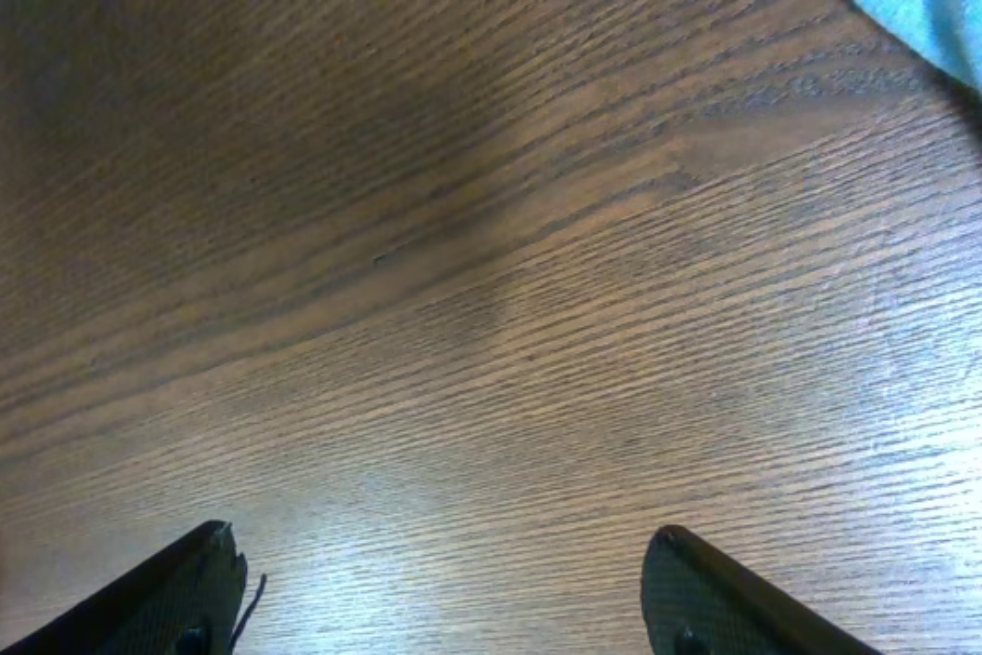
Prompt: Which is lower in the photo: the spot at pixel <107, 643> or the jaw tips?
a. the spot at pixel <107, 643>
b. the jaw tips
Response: a

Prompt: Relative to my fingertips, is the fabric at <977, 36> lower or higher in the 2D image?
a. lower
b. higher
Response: b

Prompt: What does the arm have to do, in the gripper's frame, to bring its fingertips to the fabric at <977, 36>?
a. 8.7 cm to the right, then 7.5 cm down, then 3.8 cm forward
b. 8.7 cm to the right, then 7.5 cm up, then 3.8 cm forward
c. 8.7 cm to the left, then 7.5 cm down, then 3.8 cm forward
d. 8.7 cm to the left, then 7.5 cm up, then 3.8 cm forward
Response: b

